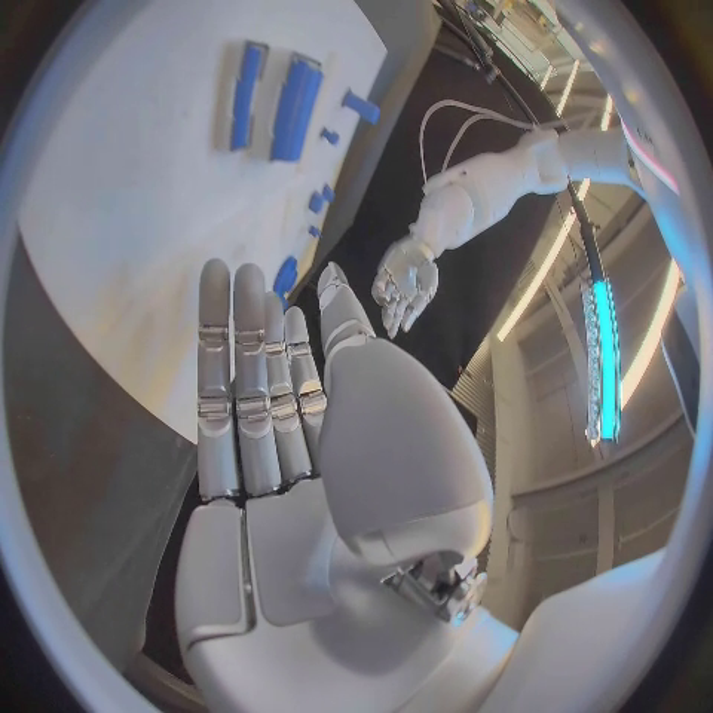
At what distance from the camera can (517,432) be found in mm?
1614

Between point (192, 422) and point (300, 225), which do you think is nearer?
point (192, 422)

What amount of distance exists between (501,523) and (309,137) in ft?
6.754

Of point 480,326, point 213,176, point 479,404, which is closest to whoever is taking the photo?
point 213,176

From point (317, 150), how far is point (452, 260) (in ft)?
2.762

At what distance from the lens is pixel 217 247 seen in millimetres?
131

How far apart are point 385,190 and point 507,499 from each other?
2.035m

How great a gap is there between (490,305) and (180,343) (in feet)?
3.976

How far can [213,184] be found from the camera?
0.309ft

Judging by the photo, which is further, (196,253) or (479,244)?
(479,244)

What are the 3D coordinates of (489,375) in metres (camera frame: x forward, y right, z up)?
(1.675, 1.370, -0.144)

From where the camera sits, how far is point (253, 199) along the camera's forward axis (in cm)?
14.2

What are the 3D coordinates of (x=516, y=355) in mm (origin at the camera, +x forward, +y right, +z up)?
(2133, 2233, 9)

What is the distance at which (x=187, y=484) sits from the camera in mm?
258

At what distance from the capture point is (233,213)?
0.129m

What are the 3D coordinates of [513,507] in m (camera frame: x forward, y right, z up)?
(1.249, 1.478, -1.085)

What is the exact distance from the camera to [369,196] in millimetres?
686

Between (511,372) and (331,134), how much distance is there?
2.665 meters

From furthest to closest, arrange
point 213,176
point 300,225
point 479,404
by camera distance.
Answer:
1. point 479,404
2. point 300,225
3. point 213,176

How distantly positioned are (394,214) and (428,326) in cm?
53.3

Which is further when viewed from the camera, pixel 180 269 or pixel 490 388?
pixel 490 388

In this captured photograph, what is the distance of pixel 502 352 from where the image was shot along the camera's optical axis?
1.963 metres

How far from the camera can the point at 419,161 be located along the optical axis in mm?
557
